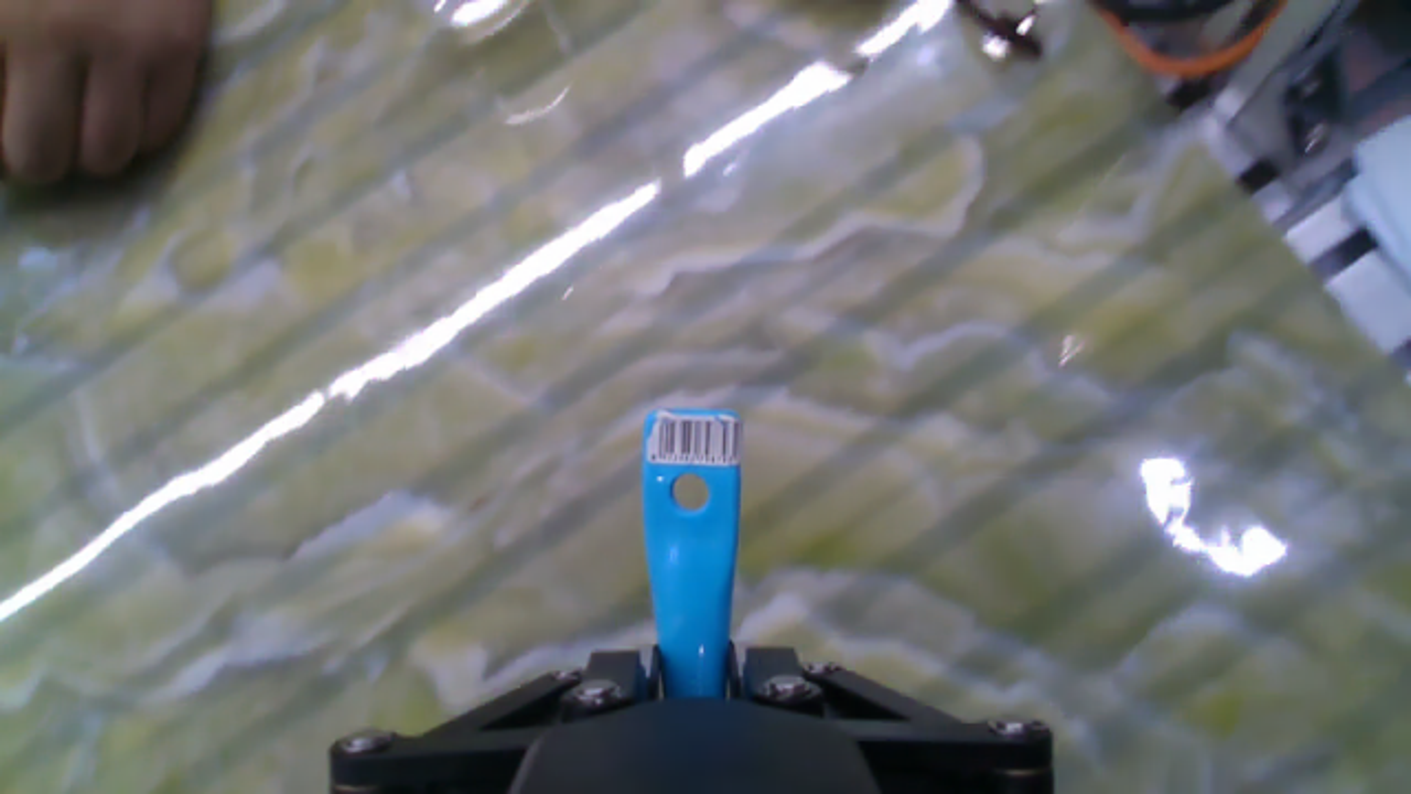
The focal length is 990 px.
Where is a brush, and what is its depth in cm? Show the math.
Location: (688, 541)
Edge pixels: (646, 551), (737, 554)
Span in the image = sqrt((737 - 646)^2 + (554 - 551)^2) = 91 px
Actual span ≈ 1.5 cm
Distance from the camera = focal length * actual span / span in the image = 990 * 1.5 / 91 = 16.3 cm
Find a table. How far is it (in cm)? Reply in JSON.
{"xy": [995, 442], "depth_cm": 35.0}
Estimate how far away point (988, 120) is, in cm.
37.8
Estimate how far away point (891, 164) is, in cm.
37.8
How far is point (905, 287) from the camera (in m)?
0.367
